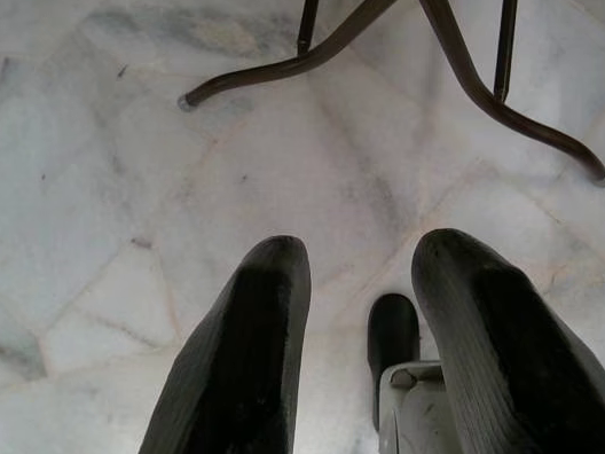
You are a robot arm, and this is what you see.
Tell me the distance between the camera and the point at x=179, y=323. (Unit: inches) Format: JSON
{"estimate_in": 27.6}
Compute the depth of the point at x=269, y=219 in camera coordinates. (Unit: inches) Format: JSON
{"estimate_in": 27.9}
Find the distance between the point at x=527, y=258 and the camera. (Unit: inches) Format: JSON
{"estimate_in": 25.7}
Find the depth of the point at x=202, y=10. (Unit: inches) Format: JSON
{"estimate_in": 30.6}
